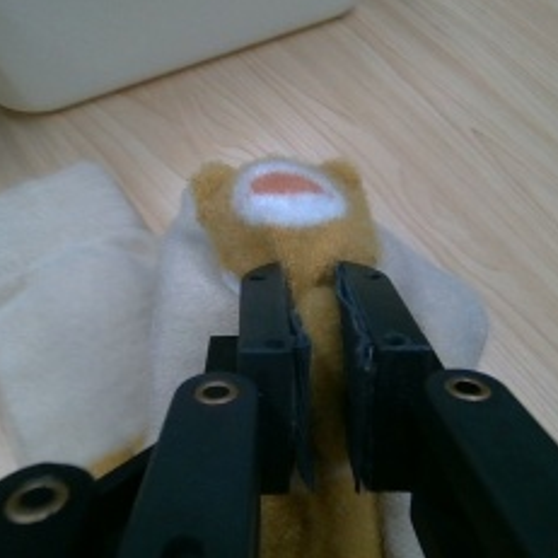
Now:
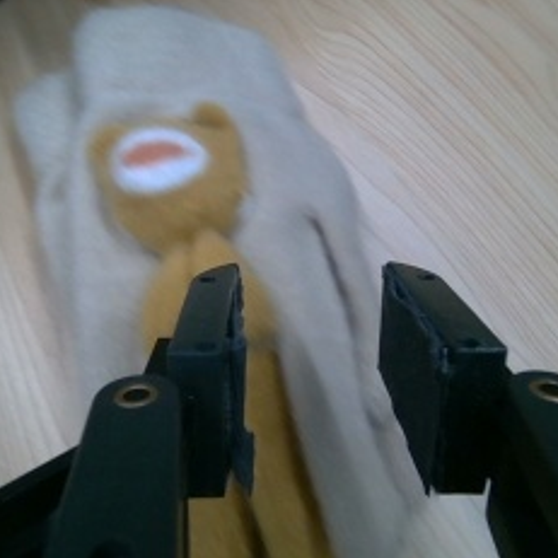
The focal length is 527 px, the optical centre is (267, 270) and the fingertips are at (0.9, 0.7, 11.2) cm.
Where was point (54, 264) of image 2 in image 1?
out of view
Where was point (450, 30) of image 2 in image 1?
[324, 143]
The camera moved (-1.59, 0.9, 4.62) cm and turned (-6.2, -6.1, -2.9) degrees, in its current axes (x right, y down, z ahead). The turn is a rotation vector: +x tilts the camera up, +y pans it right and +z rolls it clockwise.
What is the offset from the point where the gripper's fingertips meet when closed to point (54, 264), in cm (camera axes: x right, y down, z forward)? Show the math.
In image 1: out of view, so can't triangulate
Depth ≈ 16.6 cm
Right of the camera = (x - centre x) × depth / focal length = (54 - 267) × 16.6 / 527 = -6.7 cm
Down from the camera = (y - centre y) × depth / focal length = (264 - 270) × 16.6 / 527 = -0.2 cm
Offset = (right, down, depth) - fingertips = (-6.7, -0.2, 16.6) - (0.9, 0.7, 11.2) = (-7.6, -0.9, 5.4) cm
If I closed now, would that point be between the fingertips? no
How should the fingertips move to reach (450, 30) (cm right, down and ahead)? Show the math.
In image 1: (324, 143)
Lens distortion: small
With the camera's turn undone = (324, 143) rotated by (6.2, 6.1, 2.9) degrees = (393, 82)
Disparity in x = 393 - 450 = -57 px
Pixels from centre = 393 - 267 = 126 px
Depth = (focal length × move right - pixels from centre × move ahead) / disparity = (527 × (-1.59) - 126 × 4.62) / (-57) = (-837.93 - 582.12) / (-57) = -1420.05 / (-57) = 24.9 cm
Right of the camera = (x - centre x) × depth / focal length = (450 - 267) × 24.9 / 527 = 8.6 cm
Down from the camera = (y - centre y) × depth / focal length = (30 - 270) × 24.9 / 527 = -11.3 cm
Offset = (right, down, depth) - fingertips = (8.6, -11.3, 24.9) - (0.9, 0.7, 11.2) = (7.7, -12.0, 13.7) cm
If I closed now, would that point be between the fingertips? no
